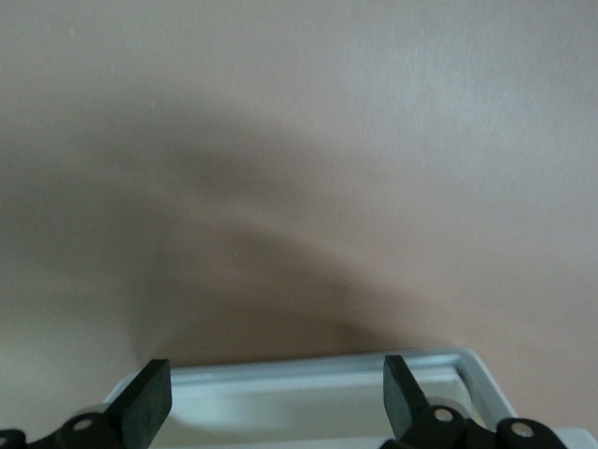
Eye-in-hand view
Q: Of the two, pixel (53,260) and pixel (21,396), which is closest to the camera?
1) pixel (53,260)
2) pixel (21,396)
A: 1
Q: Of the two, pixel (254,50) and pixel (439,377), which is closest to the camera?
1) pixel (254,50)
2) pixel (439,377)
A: 1
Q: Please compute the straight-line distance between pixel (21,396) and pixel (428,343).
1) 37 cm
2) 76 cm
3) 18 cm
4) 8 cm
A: 1
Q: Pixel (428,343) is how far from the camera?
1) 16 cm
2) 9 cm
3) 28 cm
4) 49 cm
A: 3
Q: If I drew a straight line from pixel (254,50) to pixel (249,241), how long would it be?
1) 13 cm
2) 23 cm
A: 1
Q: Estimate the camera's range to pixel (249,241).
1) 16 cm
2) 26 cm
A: 2
